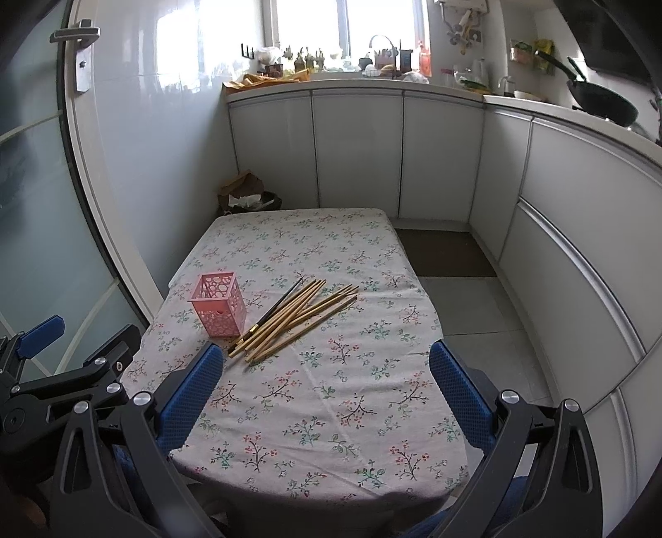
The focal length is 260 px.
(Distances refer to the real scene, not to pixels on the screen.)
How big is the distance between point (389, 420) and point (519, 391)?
59.6cm

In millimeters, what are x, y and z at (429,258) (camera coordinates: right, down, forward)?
(478, -73, 1120)

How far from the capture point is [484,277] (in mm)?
989

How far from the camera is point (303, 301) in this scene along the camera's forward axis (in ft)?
1.673

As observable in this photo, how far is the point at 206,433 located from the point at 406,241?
3.879ft

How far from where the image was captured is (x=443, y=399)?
1.046 feet

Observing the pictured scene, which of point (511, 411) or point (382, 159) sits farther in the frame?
point (382, 159)

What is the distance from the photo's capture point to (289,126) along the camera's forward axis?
1010mm

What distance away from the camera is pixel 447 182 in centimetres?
109.5

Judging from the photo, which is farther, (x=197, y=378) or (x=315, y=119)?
(x=315, y=119)

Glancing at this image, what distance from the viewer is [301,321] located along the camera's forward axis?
1.555 ft

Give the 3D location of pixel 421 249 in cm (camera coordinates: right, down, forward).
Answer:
(46.3, -12.3, 118.1)

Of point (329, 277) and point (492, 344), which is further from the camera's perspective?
point (492, 344)

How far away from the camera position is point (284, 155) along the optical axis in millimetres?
1102

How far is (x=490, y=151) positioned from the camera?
2.850 ft

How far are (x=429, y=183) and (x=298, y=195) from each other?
2.136 ft

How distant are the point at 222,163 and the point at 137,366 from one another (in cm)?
93.4

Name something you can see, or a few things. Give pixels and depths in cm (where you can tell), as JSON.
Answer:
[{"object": "wok", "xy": [602, 102]}, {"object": "floral tablecloth", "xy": [331, 385], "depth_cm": 36.4}, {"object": "pink perforated holder", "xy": [218, 304], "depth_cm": 39.4}]
